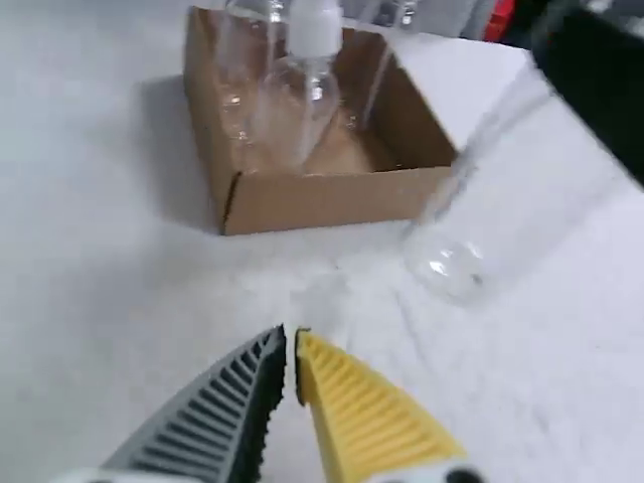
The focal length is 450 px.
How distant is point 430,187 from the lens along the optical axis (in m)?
0.294

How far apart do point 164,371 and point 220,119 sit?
0.443 feet

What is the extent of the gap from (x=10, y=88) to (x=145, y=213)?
128 mm

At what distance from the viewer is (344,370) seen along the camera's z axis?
0.107 m

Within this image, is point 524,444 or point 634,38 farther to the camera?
point 524,444

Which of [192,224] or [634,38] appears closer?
[634,38]

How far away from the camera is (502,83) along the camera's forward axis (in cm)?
49.1

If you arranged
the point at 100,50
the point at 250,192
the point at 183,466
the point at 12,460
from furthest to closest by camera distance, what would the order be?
the point at 100,50 > the point at 250,192 > the point at 12,460 > the point at 183,466

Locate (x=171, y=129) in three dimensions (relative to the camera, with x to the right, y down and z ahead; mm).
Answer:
(-102, -76, 307)

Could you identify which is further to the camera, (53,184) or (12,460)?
(53,184)

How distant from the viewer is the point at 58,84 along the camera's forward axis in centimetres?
30.1

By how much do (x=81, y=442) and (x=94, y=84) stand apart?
0.766 feet

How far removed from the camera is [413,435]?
0.087 metres

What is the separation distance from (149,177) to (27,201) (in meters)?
0.064

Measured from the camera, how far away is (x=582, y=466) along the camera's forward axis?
244 mm

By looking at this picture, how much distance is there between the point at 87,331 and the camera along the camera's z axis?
0.699 feet

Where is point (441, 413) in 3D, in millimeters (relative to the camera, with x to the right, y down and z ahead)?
(62, 90, 240)

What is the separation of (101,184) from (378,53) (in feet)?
0.755

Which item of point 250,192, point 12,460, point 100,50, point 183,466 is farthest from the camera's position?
point 100,50

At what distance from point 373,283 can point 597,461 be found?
0.155 metres

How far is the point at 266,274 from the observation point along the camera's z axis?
0.856 feet

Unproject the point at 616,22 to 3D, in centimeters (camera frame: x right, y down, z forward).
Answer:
(5.7, -4.3, 8.9)

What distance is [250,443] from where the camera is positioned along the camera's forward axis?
0.087m
